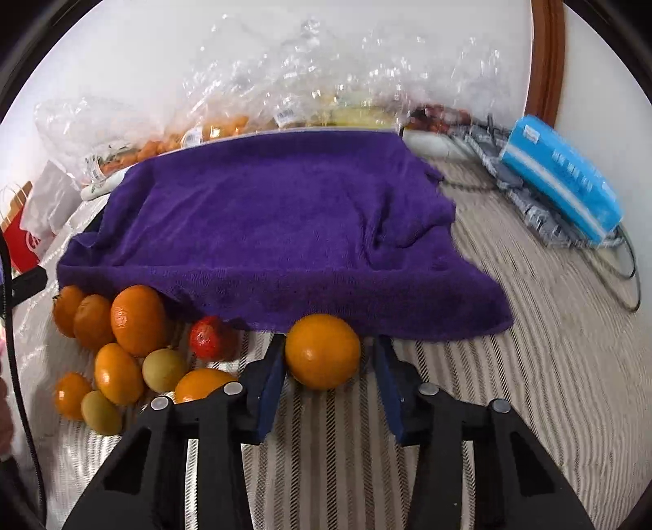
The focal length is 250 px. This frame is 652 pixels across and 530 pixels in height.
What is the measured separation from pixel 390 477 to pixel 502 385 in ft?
0.25

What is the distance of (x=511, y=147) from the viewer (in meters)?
0.19

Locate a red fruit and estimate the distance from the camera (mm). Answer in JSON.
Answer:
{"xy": [208, 336], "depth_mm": 113}

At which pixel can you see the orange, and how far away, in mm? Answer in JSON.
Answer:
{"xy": [322, 350], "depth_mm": 100}

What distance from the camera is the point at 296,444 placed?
0.317ft

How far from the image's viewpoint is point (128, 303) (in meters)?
0.10

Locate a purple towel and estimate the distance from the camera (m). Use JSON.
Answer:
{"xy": [265, 220], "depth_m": 0.191}

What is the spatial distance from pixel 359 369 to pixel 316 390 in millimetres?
24

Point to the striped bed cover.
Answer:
[550,367]

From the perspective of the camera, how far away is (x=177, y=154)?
0.829 feet

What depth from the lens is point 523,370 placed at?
0.11 meters

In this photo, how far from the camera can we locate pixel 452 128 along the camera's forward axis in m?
0.25

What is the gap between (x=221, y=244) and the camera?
0.579 feet

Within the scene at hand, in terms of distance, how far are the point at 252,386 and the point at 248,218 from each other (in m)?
0.15

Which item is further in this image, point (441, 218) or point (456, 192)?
point (456, 192)

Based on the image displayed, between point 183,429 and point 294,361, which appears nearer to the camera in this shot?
point 183,429

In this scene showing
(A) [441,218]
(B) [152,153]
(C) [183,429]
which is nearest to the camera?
(C) [183,429]

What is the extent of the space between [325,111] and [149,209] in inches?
9.48

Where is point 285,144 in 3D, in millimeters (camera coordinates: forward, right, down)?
(248, -51, -149)

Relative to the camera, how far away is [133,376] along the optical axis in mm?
98

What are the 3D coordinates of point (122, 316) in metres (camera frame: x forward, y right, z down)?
(0.101, -0.115, 0.021)
